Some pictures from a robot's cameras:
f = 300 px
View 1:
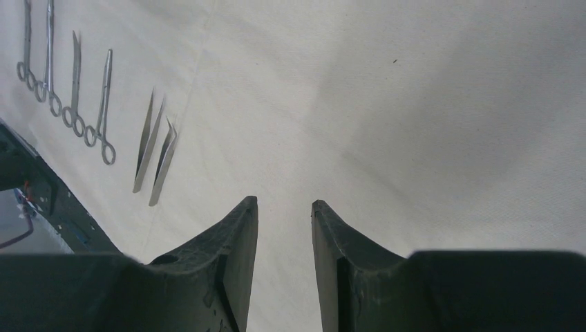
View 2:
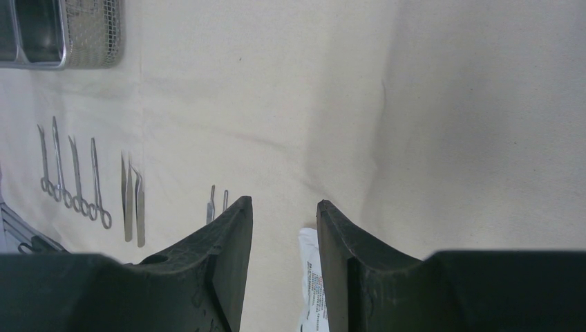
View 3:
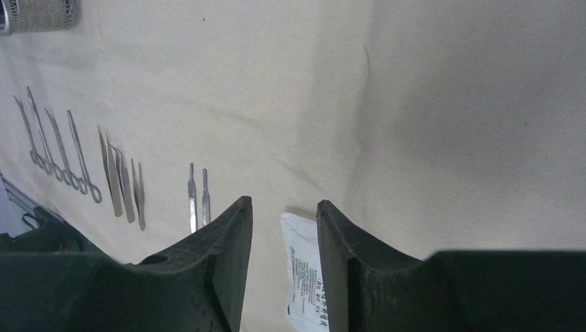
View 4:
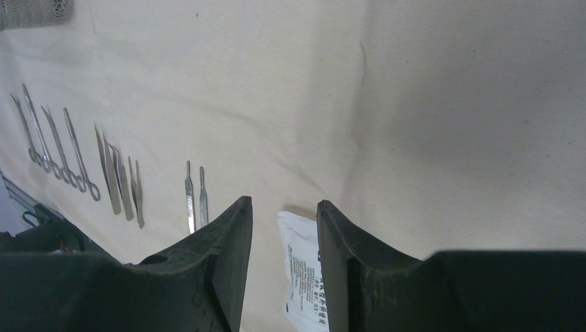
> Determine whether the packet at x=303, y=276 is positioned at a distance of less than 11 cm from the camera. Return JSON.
{"result": false}
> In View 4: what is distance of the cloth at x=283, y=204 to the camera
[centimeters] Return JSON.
{"result_cm": 23.9}
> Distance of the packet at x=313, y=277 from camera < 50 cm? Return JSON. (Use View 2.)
{"result": true}
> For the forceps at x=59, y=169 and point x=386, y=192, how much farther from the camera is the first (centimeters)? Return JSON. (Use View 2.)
{"result_cm": 30.6}
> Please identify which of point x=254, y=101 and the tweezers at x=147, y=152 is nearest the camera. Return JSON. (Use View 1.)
{"result": "point x=254, y=101"}
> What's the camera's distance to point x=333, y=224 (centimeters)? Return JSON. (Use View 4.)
{"result_cm": 10.4}
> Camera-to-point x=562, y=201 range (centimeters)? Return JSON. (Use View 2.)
{"result_cm": 16.6}
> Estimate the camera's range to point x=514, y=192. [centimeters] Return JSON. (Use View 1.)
{"result_cm": 17.1}
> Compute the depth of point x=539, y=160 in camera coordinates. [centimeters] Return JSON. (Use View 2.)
{"result_cm": 16.9}
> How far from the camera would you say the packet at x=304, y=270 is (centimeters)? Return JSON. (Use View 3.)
{"result_cm": 24.1}
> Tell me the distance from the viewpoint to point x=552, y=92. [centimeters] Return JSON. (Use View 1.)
{"result_cm": 15.3}
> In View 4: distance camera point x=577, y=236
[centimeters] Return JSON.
{"result_cm": 14.0}
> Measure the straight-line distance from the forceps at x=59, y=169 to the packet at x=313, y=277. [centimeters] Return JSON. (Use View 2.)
{"result_cm": 51.4}
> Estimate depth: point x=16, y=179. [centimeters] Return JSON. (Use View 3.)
{"result_cm": 67.0}
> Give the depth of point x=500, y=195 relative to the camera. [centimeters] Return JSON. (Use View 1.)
{"result_cm": 17.5}
